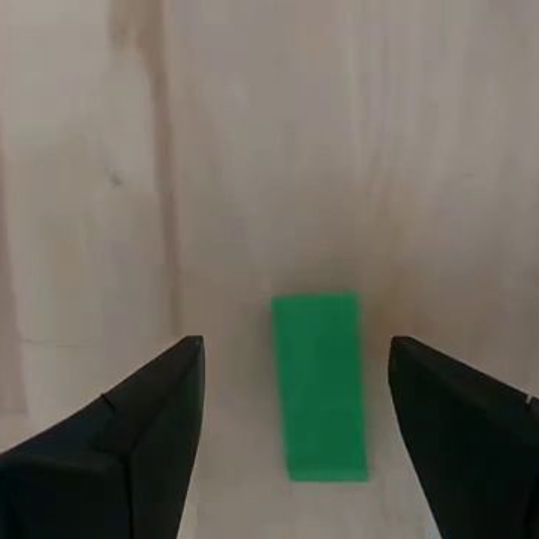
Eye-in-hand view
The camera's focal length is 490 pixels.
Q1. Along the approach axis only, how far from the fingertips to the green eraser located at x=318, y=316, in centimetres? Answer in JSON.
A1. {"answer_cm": 0.8}

